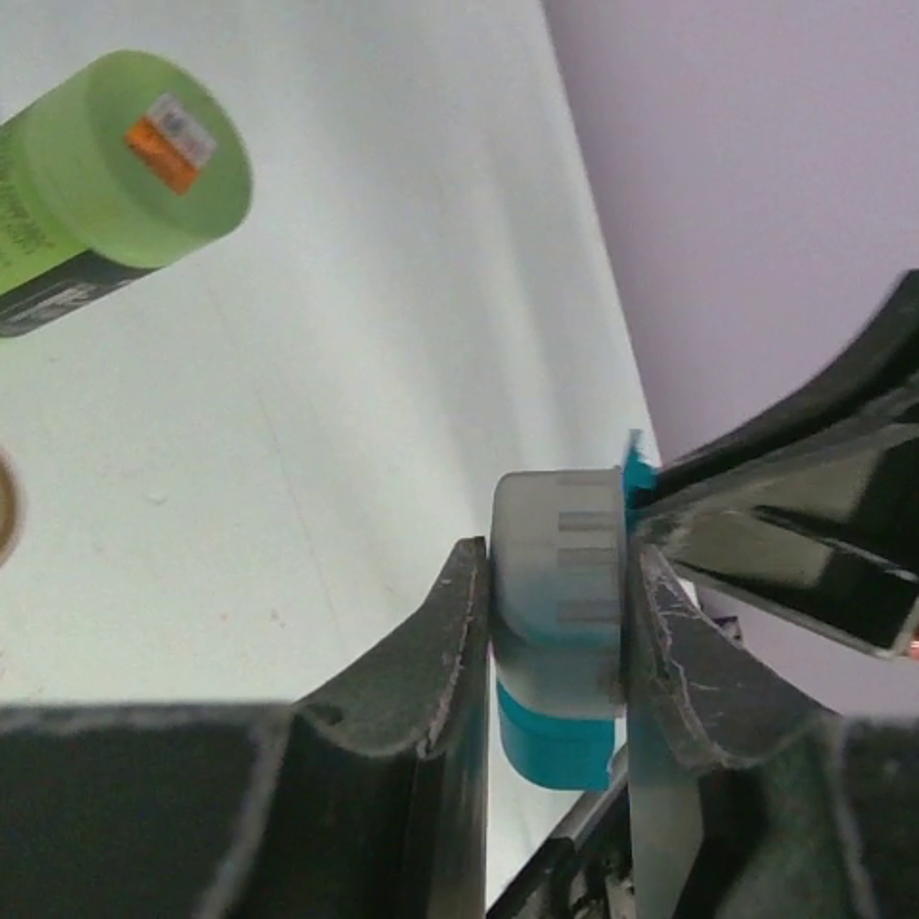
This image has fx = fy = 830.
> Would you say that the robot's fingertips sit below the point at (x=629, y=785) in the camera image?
no
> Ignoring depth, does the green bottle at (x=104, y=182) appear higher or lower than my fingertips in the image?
higher
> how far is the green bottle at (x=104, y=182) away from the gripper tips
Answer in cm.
14.9 cm
